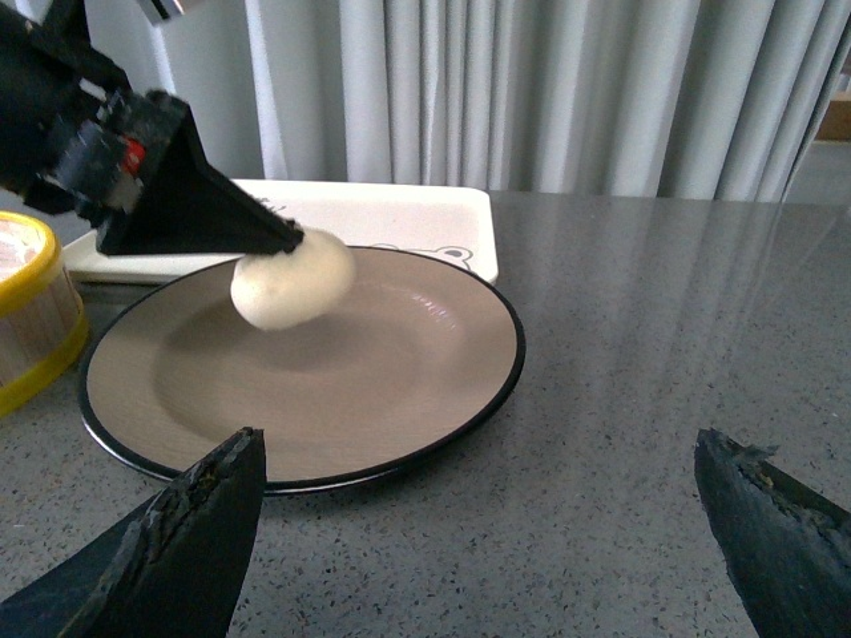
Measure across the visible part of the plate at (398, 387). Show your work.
True size ≈ 20.6 cm
Edges: (79, 399), (525, 347)
Apparent size = √((525 - 79)² + (399 - 347)²) = 449 px
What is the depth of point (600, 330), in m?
0.387
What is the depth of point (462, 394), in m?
0.255
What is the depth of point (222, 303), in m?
0.332
